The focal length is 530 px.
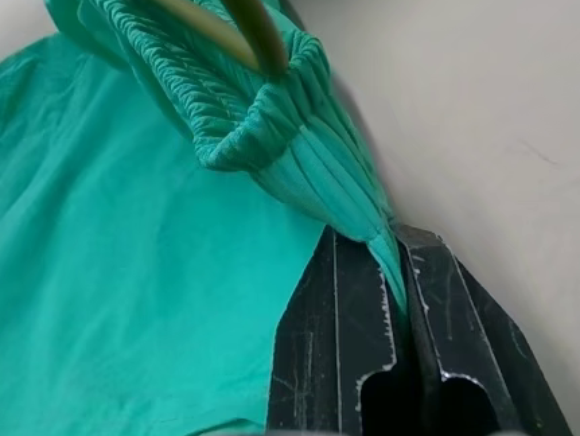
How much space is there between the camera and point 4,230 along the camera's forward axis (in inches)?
9.15

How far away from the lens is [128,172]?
226 mm

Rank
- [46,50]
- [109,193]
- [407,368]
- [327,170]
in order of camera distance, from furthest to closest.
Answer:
[46,50] → [109,193] → [327,170] → [407,368]

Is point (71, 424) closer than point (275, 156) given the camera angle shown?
No

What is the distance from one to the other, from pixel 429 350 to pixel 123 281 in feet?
0.494

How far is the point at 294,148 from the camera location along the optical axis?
8.3cm

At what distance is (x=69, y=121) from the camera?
0.873ft

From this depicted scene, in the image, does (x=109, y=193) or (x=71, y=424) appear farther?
(x=109, y=193)

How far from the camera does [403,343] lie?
63 millimetres

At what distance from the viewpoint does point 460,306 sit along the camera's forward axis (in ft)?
0.211

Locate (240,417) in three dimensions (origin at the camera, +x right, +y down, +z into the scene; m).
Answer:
(-0.012, 0.049, 0.134)

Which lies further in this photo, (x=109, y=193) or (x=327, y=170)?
(x=109, y=193)

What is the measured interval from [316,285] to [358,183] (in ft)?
0.063

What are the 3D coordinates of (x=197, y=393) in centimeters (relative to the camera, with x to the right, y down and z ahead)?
(-2.5, 4.8, 14.8)

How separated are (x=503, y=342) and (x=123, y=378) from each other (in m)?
0.132

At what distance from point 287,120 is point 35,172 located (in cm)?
21.2

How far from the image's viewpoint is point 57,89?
293mm

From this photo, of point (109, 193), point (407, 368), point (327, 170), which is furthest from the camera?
point (109, 193)

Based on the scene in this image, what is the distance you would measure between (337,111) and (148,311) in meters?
0.116

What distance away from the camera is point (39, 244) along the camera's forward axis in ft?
0.732

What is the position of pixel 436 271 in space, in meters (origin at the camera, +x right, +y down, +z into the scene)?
(0.019, 0.007, 0.068)

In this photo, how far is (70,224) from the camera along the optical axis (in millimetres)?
224
